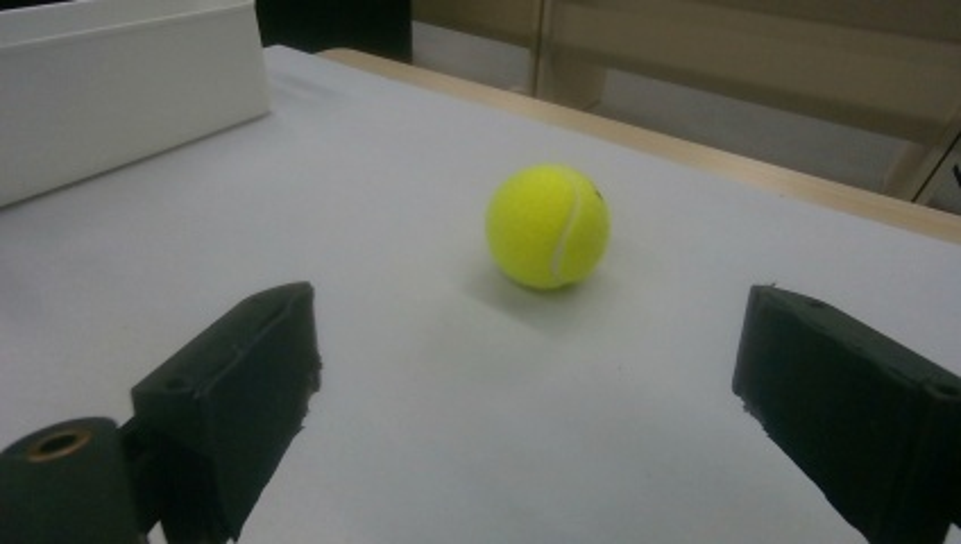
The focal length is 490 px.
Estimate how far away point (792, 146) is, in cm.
206.3
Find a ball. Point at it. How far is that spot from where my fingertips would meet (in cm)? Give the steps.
Where the fingertips would meet: pixel (518, 309), depth: about 11.2 cm
Ball: pixel (549, 227), depth: about 24.0 cm
Forward = object depth - fingertip depth = 24.0 - 11.2 = 12.8 cm
Right of the fingertips: about 2.5 cm
Down from the fingertips: about -3.0 cm
Total distance = sqrt(forward^2 + right^2 + down^2) = sqrt(12.8^2 + 2.5^2 + (-3.0)^2) = 13.4 cm
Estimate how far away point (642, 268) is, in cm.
30.0
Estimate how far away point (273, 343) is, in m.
0.067
